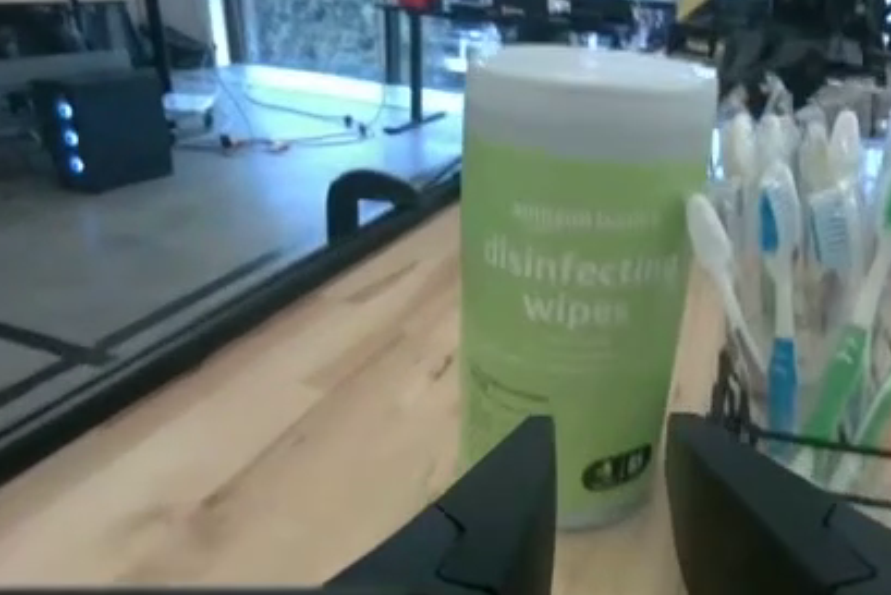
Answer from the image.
Relative to the gripper, is the green toothbrush seen at [846, 369] on the left?
A: Yes
B: No
Answer:
B: No
How far is the fingertip position from the white lid seen at [589, 103]?
A: 17cm
B: 35cm
Answer:
A: 17cm
Is the green toothbrush seen at [846, 369] still farther away than 7cm along the line the tool tip is pointing?
A: Yes
B: No
Answer:
A: Yes
